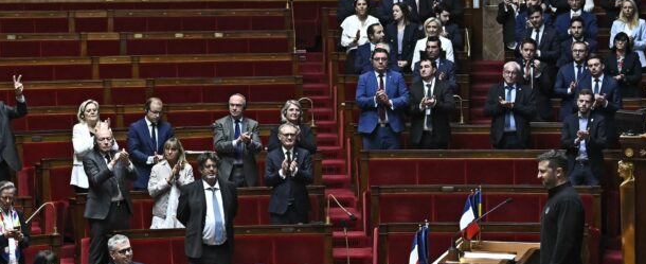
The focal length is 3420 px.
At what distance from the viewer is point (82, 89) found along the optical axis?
19.2 m

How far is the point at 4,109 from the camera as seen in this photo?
16747 mm

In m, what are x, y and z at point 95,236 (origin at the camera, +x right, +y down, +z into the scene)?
(-1.03, 0.48, 15.51)

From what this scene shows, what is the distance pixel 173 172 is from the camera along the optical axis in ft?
51.3

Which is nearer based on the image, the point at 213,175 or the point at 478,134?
the point at 213,175

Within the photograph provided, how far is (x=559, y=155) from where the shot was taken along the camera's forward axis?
12.4 metres

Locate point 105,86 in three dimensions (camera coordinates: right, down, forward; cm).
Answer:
(-122, -25, 1911)

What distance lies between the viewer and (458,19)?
21244 millimetres

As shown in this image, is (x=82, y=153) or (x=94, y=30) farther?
(x=94, y=30)

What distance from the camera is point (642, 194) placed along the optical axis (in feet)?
37.2

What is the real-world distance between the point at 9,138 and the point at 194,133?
5.21 feet

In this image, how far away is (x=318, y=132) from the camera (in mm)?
19798

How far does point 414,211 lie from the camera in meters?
16.4

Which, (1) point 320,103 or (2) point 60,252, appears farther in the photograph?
(1) point 320,103

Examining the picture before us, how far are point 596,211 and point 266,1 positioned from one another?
8641 millimetres

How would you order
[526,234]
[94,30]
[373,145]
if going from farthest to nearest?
[94,30] > [373,145] > [526,234]

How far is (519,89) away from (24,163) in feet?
8.48

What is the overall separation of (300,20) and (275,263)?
808cm

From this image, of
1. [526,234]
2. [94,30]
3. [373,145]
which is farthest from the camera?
[94,30]

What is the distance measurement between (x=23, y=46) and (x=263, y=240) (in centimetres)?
535

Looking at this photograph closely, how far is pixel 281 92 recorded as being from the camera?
1975cm

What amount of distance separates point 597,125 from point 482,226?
6.20 feet

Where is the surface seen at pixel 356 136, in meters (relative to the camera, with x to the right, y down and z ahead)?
(0.18, 0.02, 18.04)
